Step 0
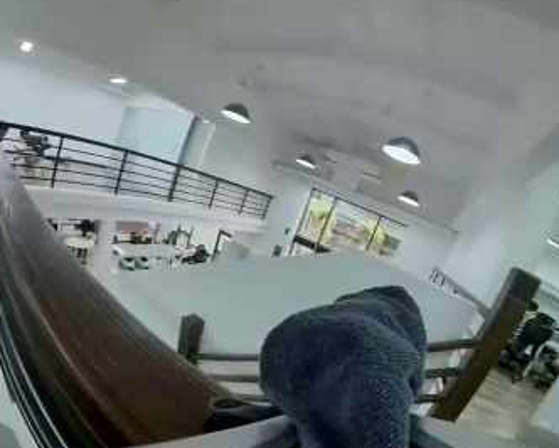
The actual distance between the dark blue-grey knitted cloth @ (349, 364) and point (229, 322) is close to 7 ft.
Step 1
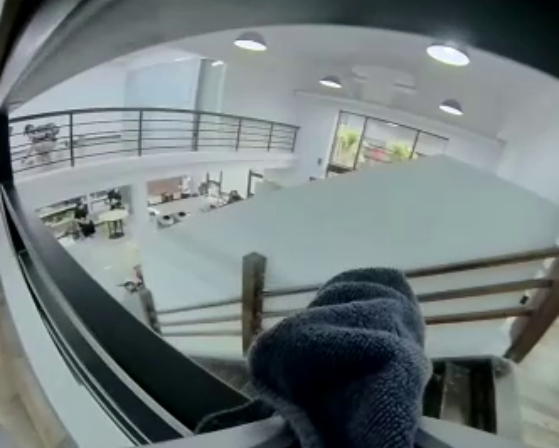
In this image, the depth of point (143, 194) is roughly 16 ft.
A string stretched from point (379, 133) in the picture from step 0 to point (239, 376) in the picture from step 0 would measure 15 ft.
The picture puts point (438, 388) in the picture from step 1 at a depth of 3 ft.
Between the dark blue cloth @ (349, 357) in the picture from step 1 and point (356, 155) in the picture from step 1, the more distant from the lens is point (356, 155) in the picture from step 1.
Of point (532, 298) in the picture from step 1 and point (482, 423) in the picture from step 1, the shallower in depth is point (482, 423) in the picture from step 1.
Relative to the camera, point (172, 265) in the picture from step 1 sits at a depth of 10 ft.
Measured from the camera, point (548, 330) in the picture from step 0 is 6 ft away.
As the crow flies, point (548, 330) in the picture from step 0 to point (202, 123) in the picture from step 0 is 26 ft.
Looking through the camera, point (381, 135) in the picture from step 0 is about 15 ft away.
